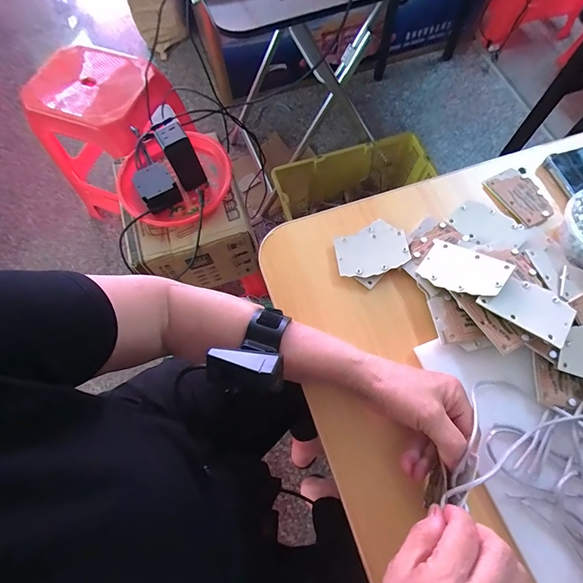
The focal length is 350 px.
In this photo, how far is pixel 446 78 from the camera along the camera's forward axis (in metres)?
1.509

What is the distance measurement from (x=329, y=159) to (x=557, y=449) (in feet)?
3.058

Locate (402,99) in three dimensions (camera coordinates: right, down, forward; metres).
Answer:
(0.471, -0.818, 1.481)

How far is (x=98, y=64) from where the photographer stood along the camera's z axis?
3.176 feet

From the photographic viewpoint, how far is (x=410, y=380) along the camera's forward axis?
0.301 metres

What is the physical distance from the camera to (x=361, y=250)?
0.416m

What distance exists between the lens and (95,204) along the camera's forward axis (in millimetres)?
1247

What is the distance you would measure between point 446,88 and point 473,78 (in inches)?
4.92

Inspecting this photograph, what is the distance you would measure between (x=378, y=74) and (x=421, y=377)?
1.587 m

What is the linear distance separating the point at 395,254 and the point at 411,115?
129.9cm

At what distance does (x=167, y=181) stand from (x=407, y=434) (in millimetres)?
638

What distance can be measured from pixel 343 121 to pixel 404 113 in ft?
0.838

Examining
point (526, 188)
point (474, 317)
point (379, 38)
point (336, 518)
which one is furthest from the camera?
point (379, 38)

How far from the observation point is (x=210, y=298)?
35.1 cm

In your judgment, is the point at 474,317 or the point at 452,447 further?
the point at 474,317

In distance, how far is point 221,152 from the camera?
0.739 metres

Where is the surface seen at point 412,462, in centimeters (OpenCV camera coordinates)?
(10.8, 15.3, 31.1)

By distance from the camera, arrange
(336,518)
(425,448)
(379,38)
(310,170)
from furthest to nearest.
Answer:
1. (379,38)
2. (310,170)
3. (336,518)
4. (425,448)

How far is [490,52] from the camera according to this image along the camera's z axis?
1.500m

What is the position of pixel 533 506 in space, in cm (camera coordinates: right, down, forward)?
(22.1, 19.6, 31.7)

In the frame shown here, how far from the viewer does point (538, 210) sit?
0.437 m

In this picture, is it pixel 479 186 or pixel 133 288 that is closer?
pixel 133 288

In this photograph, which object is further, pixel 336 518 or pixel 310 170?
pixel 310 170
